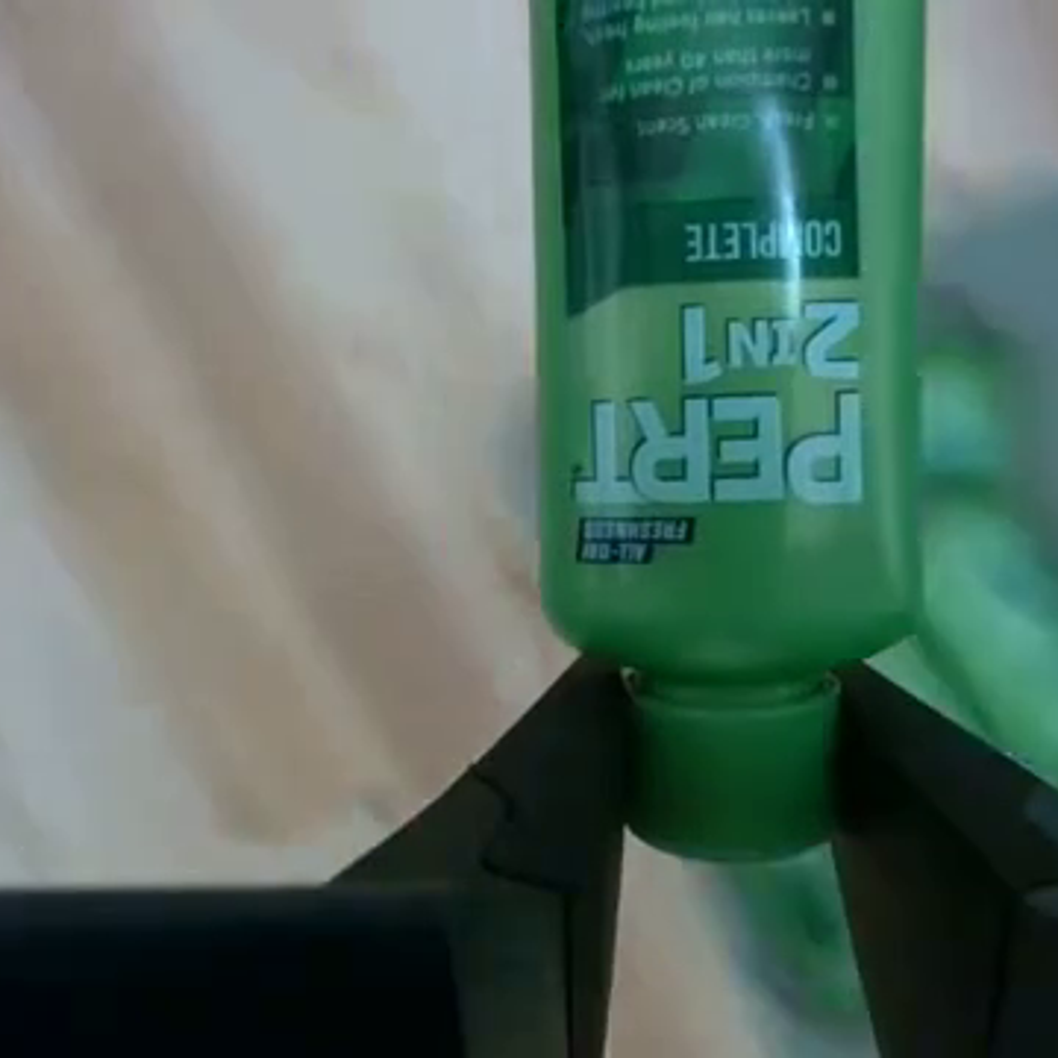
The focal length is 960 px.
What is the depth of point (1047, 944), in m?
0.056
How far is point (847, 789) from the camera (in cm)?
9.0
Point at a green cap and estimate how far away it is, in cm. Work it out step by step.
Position in the image: (730, 739)
Endpoints: (730, 860), (733, 686)
Apparent size = sqrt((733 - 730)^2 + (860 - 686)^2) = 174 px
Actual size: about 1.6 cm
Distance = focal length * actual size / apparent size = 960 * 1.6 / 174 = 8.8 cm
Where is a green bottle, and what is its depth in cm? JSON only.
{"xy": [730, 107], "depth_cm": 7.7}
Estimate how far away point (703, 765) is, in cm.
8.6
